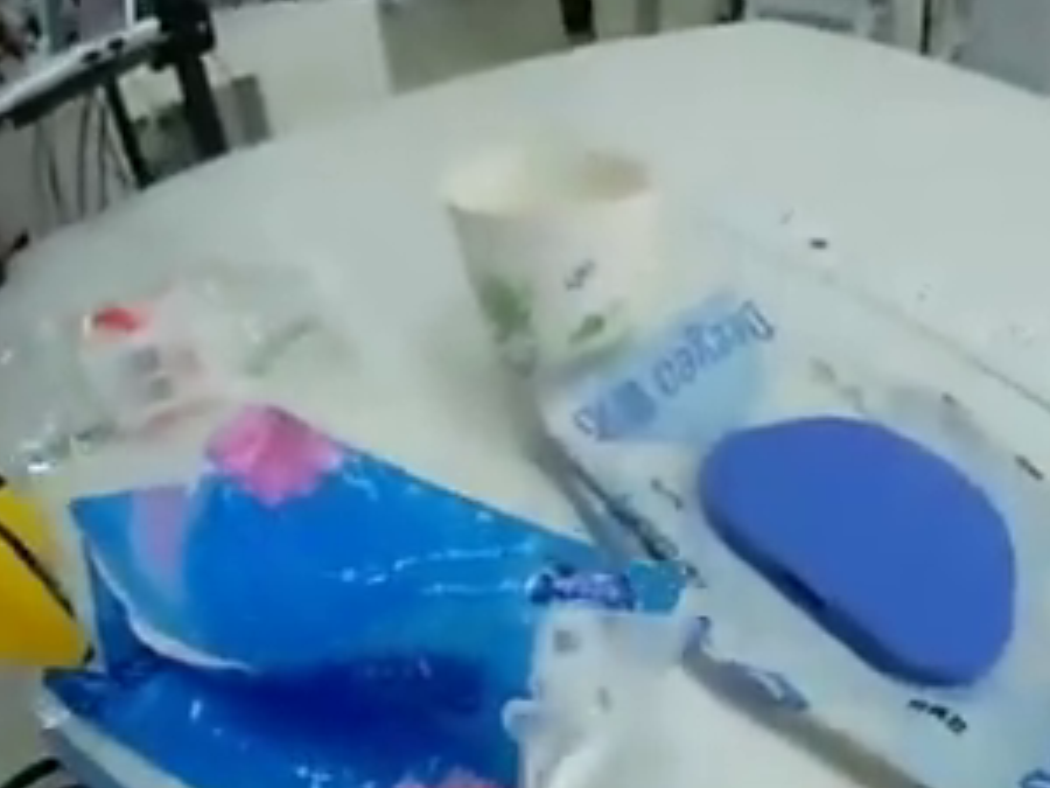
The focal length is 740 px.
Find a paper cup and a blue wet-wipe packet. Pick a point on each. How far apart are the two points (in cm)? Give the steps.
Paper cup: at (558, 225), depth ≈ 22.2 cm
Blue wet-wipe packet: at (316, 618), depth ≈ 15.7 cm
Gap across the image ≈ 12.4 cm
Depth gap = 22.2 - 15.7 = 6.5 cm
Straight-line distance = sqrt(gap across the image^2 + depth gap^2) = sqrt(12.4^2 + 6.5^2) = 14.0 cm
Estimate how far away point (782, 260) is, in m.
0.340
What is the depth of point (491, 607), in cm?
15.1
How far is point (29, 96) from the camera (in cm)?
48.5
